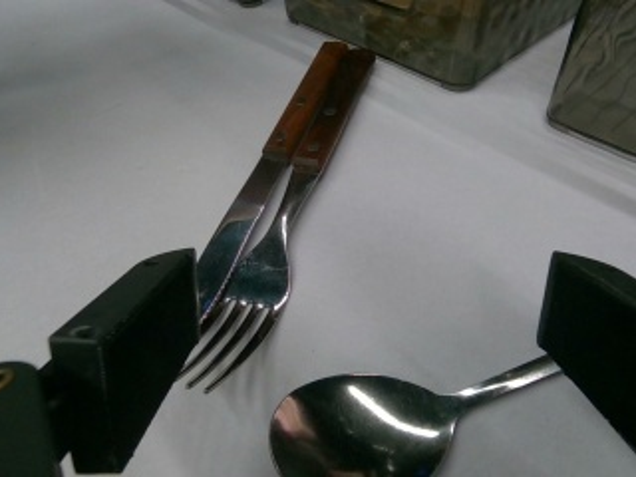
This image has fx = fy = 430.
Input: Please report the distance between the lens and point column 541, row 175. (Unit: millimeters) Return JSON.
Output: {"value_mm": 176}
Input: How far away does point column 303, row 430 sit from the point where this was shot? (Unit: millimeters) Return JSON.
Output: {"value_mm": 108}
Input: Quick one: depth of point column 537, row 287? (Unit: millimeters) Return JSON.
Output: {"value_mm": 144}
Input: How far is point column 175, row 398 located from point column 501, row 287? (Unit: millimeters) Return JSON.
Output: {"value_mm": 112}
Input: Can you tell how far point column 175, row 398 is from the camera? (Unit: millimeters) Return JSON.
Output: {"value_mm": 133}
